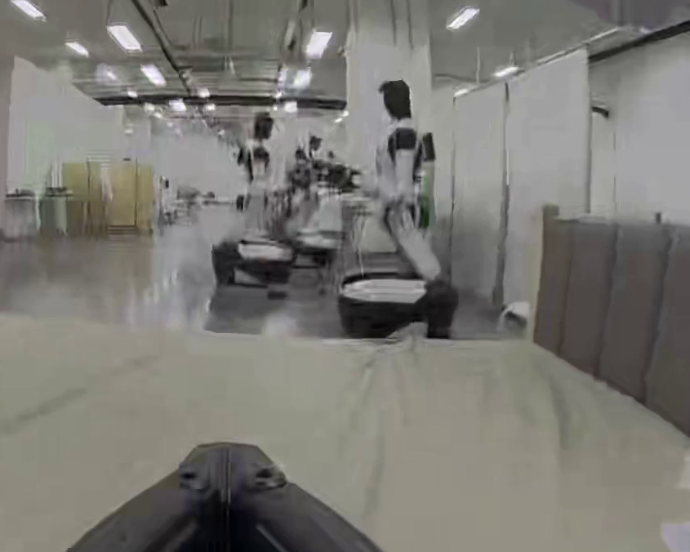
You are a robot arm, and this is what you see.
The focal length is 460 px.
Q: How far away does the spot at pixel column 263, row 11 sit from the point where this was shot in meters? Tell me briefly.
A: Looks like 8.04 m.
Q: Tell me if the spot at pixel column 452, row 114 is farther away than the spot at pixel column 571, row 40.
A: No
Q: From where this photo was taken, how far away is the spot at pixel column 505, row 222 in meters? Tell me briefly.
A: Around 3.49 m.
Q: Which one is deeper in the image, the spot at pixel column 244, row 67 or the spot at pixel column 124, row 193? Tell me briefly.
A: The more distant is the spot at pixel column 244, row 67.
